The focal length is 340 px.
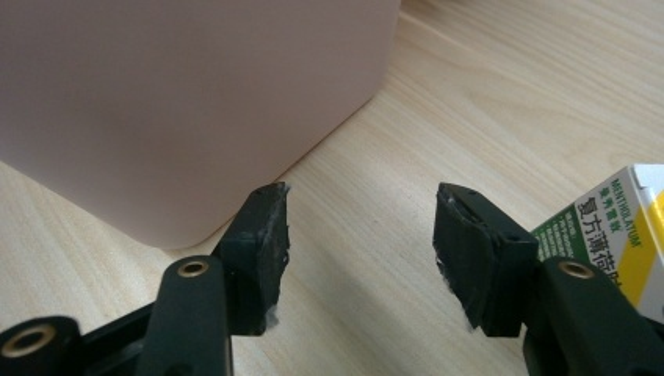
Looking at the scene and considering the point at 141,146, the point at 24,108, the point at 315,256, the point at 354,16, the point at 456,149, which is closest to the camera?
the point at 24,108

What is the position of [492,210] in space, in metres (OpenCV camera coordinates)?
(0.039, 0.006, 0.082)

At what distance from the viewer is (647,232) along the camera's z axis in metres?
0.087

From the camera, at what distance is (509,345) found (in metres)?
0.128

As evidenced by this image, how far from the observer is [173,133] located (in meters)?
0.092

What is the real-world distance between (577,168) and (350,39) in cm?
12.6

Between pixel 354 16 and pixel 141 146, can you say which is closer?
pixel 141 146

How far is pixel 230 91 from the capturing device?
0.099 m

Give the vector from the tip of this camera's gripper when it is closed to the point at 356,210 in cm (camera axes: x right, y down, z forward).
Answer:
(0.2, 0.4, 4.3)

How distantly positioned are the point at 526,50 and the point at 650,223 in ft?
0.495

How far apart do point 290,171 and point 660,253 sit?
0.132 metres

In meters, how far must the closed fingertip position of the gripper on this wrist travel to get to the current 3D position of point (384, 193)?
0.050

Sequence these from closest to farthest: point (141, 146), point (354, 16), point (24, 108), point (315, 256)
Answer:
point (24, 108)
point (141, 146)
point (354, 16)
point (315, 256)

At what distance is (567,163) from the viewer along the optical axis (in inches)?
6.51

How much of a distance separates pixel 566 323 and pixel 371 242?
9.4 cm

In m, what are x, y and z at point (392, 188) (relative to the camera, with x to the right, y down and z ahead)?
(0.029, 0.001, 0.160)

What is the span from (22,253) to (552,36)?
30.3cm

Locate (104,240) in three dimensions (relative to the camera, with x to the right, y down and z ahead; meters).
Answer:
(-0.101, 0.023, 0.150)

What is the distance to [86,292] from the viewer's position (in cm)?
14.0

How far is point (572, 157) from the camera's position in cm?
16.7

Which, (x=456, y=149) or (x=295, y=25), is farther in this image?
(x=456, y=149)

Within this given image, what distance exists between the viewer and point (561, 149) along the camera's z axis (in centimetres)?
16.9

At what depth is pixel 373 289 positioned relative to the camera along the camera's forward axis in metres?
0.139

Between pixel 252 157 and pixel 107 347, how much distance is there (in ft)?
0.266

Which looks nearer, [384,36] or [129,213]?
[129,213]

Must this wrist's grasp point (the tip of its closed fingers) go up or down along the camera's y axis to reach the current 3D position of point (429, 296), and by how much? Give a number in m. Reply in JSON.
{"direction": "down", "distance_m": 0.038}

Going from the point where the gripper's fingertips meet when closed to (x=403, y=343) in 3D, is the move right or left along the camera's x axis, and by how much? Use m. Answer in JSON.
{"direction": "right", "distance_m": 0.019}
